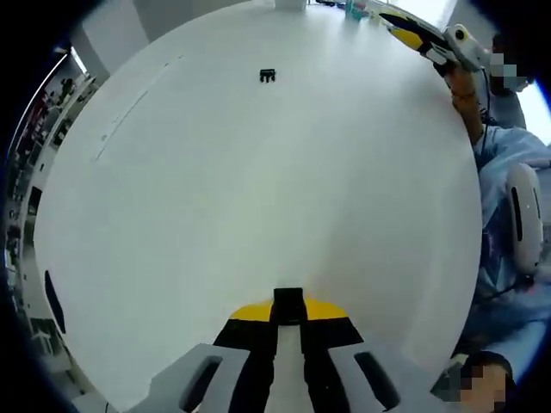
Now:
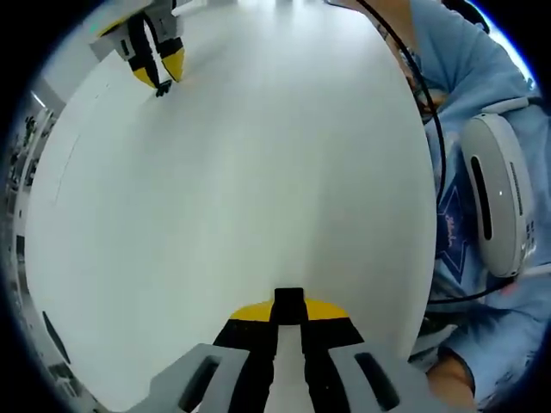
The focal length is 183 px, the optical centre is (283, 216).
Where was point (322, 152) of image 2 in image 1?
[424, 181]
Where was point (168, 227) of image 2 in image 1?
[297, 218]
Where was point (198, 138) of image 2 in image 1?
[328, 137]
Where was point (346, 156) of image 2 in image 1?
[438, 187]
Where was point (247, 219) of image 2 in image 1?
[378, 225]
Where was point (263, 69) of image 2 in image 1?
[370, 91]
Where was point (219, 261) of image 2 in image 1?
[351, 260]
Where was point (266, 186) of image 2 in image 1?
[392, 199]
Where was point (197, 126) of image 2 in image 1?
[325, 126]
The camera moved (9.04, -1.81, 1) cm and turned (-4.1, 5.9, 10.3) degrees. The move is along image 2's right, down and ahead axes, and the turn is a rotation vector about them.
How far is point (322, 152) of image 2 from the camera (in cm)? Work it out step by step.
In image 1: (424, 181)
Lens distortion: too large to triangulate
Depth ≈ 14.8 cm
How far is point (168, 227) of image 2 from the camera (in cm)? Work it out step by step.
In image 1: (297, 218)
Lens distortion: too large to triangulate
Depth ≈ 12.9 cm
